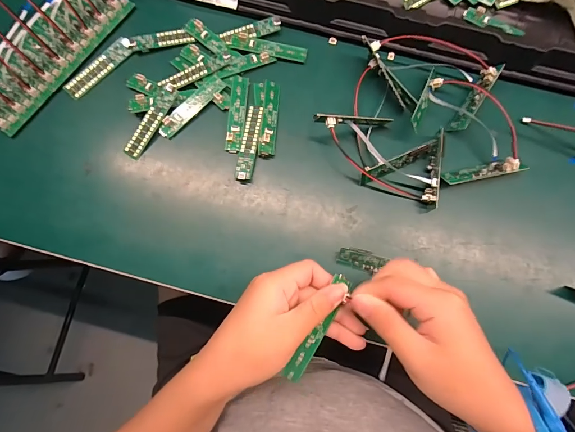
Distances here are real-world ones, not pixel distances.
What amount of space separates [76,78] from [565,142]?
52.7 centimetres

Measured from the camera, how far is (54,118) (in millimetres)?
350

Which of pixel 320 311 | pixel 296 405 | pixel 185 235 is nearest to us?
pixel 320 311

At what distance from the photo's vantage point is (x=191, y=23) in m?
0.364

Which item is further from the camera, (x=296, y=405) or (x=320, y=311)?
(x=296, y=405)

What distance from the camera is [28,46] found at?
354 mm

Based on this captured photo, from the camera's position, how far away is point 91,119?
0.350 meters

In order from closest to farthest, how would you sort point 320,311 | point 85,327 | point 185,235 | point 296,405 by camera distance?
point 320,311
point 296,405
point 185,235
point 85,327

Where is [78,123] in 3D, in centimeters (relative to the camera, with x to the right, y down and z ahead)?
(-22.4, -9.9, 35.0)

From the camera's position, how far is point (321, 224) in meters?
0.327

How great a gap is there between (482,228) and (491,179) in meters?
0.050

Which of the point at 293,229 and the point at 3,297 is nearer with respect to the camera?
the point at 293,229

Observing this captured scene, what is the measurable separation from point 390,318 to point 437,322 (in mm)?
29

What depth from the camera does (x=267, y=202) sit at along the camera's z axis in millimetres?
334

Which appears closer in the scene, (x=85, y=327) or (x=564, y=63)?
(x=564, y=63)

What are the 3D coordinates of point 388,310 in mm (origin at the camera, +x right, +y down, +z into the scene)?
(68, 63, 220)

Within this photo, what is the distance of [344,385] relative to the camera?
0.320 m

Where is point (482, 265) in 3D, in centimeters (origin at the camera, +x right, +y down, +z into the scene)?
(19.0, 4.9, 31.9)

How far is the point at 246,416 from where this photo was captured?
0.278 meters

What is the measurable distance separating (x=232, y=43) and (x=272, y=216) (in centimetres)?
19.8

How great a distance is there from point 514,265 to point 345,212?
172 millimetres

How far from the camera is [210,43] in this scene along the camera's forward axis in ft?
1.190

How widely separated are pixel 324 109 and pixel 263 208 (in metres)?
0.128
